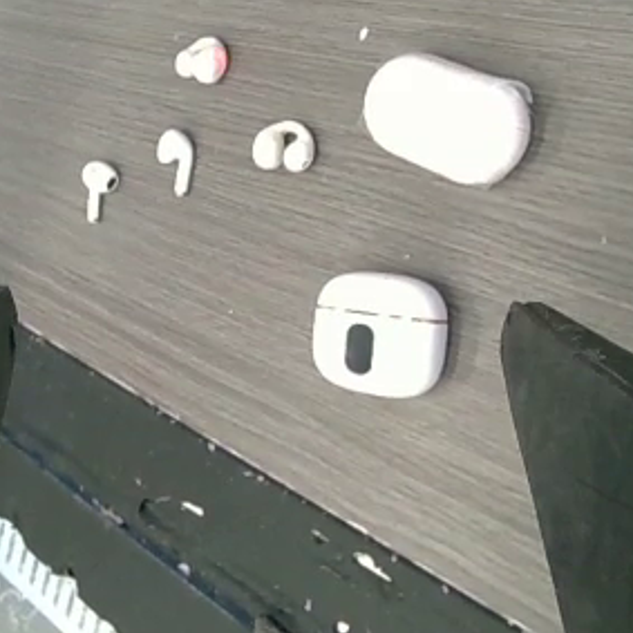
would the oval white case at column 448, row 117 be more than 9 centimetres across nope
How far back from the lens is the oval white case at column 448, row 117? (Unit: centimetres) Along the camera's viewing axis, the oval white case at column 448, row 117 is 30.9 centimetres out.
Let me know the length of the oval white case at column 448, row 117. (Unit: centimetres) The object referred to as the oval white case at column 448, row 117 is roughly 6.6 centimetres long.
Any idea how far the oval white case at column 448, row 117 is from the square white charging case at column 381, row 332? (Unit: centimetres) Measured in 3D, the distance from the oval white case at column 448, row 117 to the square white charging case at column 381, row 332 is 8.0 centimetres.
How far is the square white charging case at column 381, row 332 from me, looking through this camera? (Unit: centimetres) The estimated depth of the square white charging case at column 381, row 332 from the camera is 31.5 centimetres.
